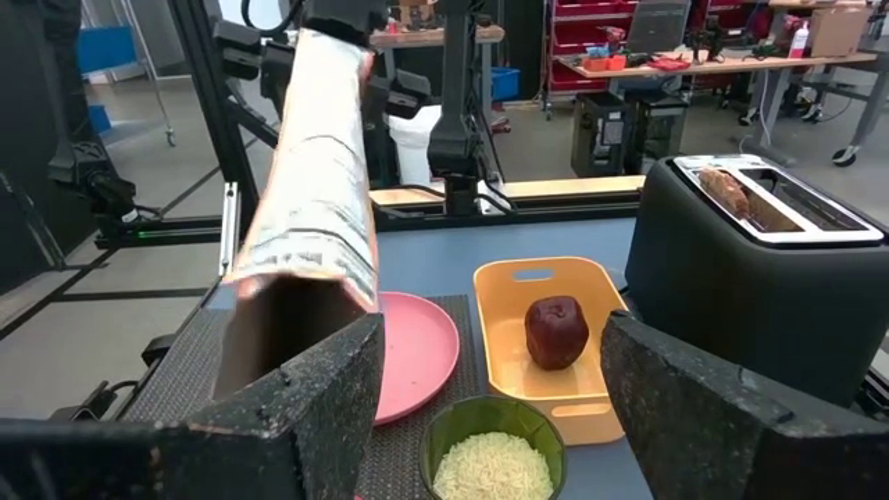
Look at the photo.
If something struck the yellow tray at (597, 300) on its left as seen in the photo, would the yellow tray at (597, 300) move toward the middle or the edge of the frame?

the edge

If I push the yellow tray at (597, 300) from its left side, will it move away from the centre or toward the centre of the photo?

away from the centre

